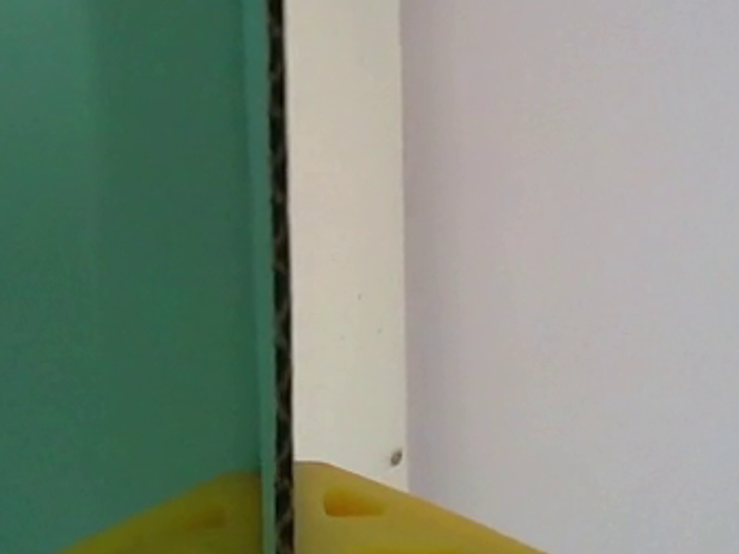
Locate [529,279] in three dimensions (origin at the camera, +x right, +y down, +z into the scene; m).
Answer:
(0.072, 0.000, 0.408)

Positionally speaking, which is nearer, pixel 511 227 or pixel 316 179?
pixel 316 179

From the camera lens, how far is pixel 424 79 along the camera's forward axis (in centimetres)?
40.6

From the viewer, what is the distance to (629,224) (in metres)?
0.386

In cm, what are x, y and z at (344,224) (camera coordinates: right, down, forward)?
(-1.1, -2.2, 36.4)

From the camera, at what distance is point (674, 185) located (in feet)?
1.232

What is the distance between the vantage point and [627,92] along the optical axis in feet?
1.227

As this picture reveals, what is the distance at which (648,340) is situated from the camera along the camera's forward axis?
15.48 inches

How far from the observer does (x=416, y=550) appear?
0.075 m

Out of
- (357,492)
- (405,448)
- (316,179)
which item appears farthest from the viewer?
(405,448)

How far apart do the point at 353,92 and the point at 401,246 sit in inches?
3.73

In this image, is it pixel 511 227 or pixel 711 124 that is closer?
pixel 711 124

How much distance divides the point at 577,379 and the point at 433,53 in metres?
0.164

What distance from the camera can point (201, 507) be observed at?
83 millimetres

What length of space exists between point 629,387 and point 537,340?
4.3cm

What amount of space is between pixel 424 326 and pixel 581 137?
4.69 inches

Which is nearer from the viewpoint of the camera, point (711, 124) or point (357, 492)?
point (357, 492)

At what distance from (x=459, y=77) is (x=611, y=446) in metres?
0.181

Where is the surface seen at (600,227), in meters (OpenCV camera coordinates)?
(0.101, -0.023, 0.391)

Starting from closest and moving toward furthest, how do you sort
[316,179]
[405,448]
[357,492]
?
[357,492], [316,179], [405,448]

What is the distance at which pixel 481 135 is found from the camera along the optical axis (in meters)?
0.402

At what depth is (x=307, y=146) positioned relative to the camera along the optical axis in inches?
12.70

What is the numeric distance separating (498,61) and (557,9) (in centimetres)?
3.4
